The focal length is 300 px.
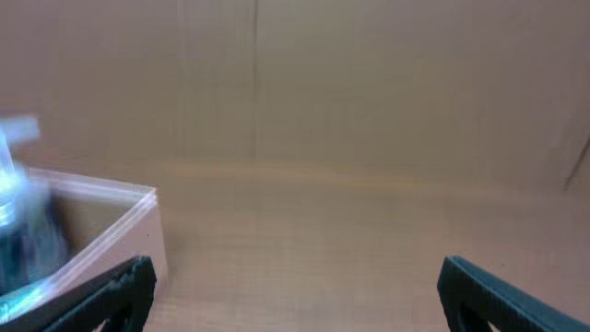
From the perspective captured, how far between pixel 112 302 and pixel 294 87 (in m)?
0.53

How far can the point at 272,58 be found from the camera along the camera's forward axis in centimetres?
55.1

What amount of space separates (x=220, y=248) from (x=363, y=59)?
15.89 inches

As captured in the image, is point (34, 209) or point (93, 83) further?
point (93, 83)

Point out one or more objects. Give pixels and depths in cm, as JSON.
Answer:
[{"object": "pale cardboard wall", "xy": [370, 83], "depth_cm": 55.8}]

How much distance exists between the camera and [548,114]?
0.56m

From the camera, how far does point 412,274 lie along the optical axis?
1.210 ft

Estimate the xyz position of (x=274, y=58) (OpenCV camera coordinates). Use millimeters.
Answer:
(-33, -196, 551)

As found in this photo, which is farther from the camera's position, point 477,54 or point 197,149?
point 197,149

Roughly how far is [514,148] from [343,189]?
359 millimetres

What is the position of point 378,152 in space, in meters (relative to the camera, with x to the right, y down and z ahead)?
(0.177, -0.025, 0.614)

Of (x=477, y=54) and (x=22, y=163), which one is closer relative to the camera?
(x=477, y=54)

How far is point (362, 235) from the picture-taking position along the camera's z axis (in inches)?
17.10

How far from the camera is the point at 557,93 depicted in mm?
541

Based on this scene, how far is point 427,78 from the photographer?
0.55 m

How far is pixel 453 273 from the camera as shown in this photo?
8.6 centimetres

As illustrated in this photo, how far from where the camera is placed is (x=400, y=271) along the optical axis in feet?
1.22

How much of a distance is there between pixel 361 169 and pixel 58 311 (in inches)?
23.77
